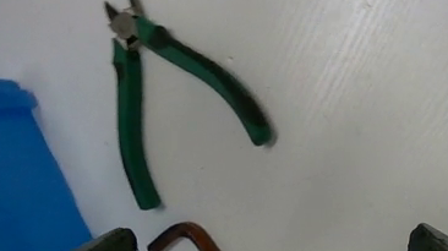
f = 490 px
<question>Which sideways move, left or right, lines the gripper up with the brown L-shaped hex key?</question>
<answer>Left.</answer>
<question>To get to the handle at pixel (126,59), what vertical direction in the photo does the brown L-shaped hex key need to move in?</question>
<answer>Up.</answer>
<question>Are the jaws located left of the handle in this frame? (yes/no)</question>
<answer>No.</answer>
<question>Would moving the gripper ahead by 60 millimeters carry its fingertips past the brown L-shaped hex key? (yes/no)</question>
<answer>No.</answer>
